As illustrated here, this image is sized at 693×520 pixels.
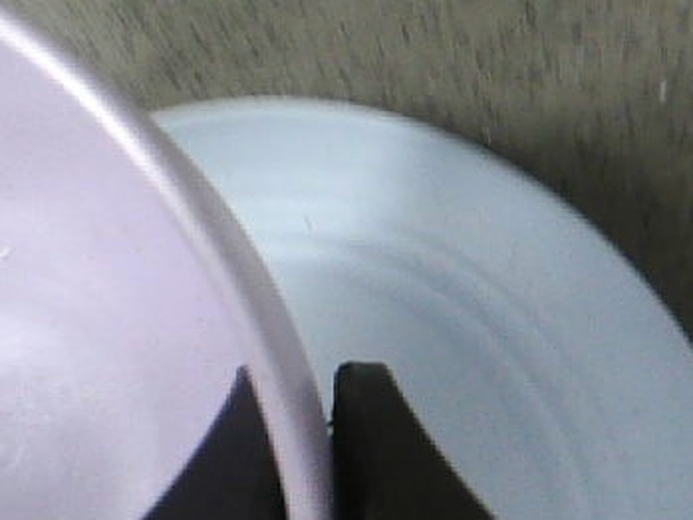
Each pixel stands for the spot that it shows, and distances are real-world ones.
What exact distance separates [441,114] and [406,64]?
19mm

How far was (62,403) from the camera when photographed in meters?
0.151

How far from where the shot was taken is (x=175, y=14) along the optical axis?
0.305 m

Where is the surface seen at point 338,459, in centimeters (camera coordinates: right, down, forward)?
(-0.1, 2.1, 10.4)

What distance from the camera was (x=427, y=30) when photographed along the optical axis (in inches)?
11.18

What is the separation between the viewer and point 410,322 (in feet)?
0.782

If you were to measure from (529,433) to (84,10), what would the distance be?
0.631ft

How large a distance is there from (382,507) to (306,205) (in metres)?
0.163

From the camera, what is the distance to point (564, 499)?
0.738 feet

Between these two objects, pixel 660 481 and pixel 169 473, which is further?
pixel 660 481

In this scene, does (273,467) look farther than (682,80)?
No

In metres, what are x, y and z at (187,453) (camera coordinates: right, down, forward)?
(-0.023, 0.028, 0.144)

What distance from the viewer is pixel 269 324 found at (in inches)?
3.95

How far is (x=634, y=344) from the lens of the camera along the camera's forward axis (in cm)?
22.5

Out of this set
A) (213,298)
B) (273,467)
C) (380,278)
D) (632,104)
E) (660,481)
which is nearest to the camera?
(273,467)

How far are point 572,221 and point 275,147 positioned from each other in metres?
0.077

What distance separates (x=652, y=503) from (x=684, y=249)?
0.222ft

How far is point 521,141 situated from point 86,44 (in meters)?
0.140

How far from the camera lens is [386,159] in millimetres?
245

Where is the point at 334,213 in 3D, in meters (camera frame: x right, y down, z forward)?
(-0.003, -0.011, 0.242)

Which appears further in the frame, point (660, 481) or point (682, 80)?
point (682, 80)

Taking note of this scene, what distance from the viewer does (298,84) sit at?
0.287 metres

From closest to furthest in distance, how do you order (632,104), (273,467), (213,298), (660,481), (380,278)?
(273,467) < (213,298) < (660,481) < (380,278) < (632,104)
